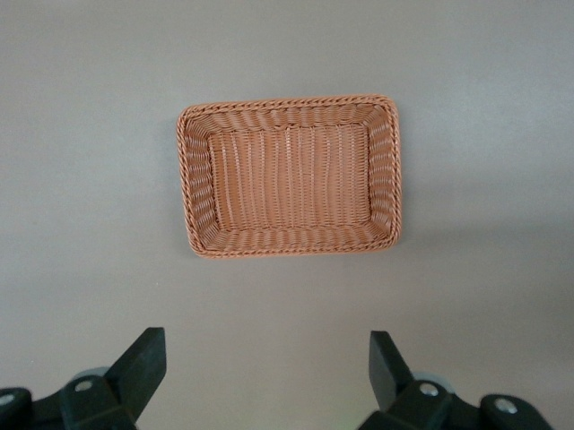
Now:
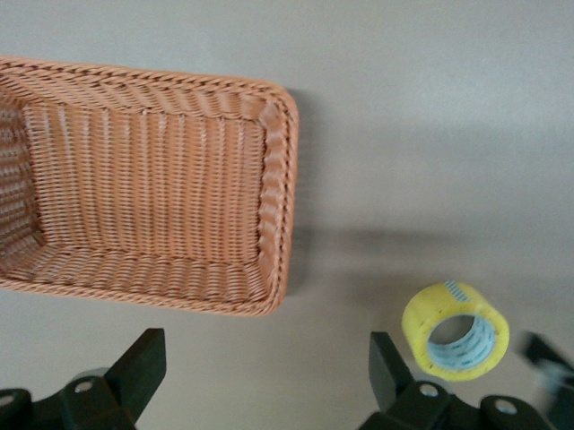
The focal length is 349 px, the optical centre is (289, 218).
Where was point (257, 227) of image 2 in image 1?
[369, 195]
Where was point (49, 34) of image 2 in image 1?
[224, 91]
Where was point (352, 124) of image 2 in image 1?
[421, 117]
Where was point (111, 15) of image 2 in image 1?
[263, 73]
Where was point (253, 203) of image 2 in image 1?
[364, 180]
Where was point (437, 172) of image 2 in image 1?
[481, 140]
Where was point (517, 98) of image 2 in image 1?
[524, 85]
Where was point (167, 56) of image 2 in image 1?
[299, 93]
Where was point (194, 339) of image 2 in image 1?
[326, 290]
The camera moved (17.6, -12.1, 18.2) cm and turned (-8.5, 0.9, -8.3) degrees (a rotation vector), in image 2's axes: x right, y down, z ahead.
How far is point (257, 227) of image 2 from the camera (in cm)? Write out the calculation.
Same point in image 1: (369, 195)
Lens distortion: small
Without the rotation = (369, 195) rotated by (8.5, -0.9, 8.3) degrees = (371, 154)
Parallax in x = 371 - 257 = 114 px
Pixels from centre = 371 - 289 = 82 px
Depth = (focal length * move right - pixels from centre * move ahead) / parallax = (349 * 17.6 - 82 * 18.2) / 114 = (6142.4 - 1492.4) / 114 = 4650 / 114 = 40.8 cm
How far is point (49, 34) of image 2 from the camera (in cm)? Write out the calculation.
Same point in image 1: (224, 91)
Lens distortion: small
Without the rotation = (224, 91) rotated by (8.5, -0.9, 8.3) degrees = (238, 19)
Parallax in x = 238 - 49 = 189 px
Pixels from centre = 238 - 289 = -51 px
Depth = (focal length * move right - pixels from centre * move ahead) / parallax = (349 * 17.6 - (-51) * 18.2) / 189 = (6142.4 - (-928.2)) / 189 = 7070.6 / 189 = 37.4 cm
